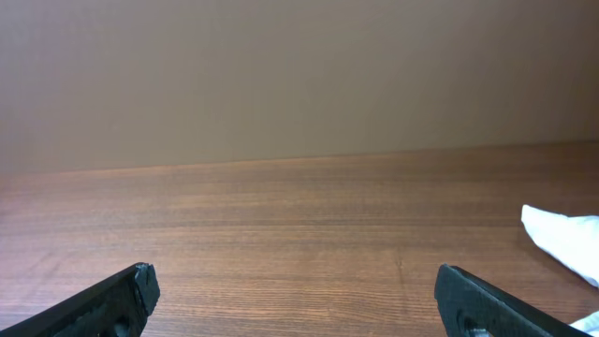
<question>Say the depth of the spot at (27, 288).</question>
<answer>0.371 m</answer>
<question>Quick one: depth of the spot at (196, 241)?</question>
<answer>0.423 m</answer>
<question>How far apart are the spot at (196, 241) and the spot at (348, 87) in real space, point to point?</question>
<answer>0.370 m</answer>
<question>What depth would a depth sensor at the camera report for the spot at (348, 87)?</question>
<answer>0.560 m</answer>
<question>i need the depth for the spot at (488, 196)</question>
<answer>0.447 m</answer>
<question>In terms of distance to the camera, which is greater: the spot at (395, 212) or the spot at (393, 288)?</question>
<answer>The spot at (395, 212)</answer>
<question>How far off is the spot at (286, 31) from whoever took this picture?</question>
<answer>0.524 m</answer>
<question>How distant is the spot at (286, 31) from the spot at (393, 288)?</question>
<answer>0.434 m</answer>
